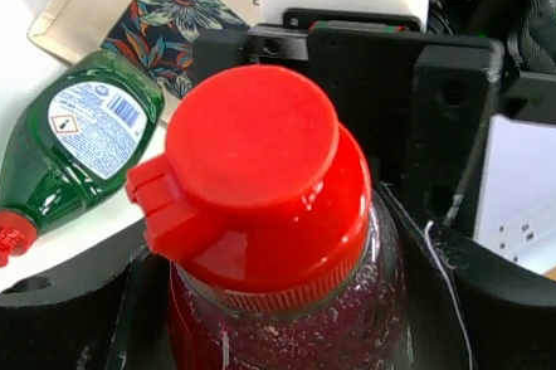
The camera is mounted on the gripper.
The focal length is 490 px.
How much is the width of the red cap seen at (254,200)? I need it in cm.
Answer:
3.3cm
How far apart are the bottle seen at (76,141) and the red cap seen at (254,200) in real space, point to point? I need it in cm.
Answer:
33.9cm
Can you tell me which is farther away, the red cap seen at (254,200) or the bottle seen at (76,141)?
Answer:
the bottle
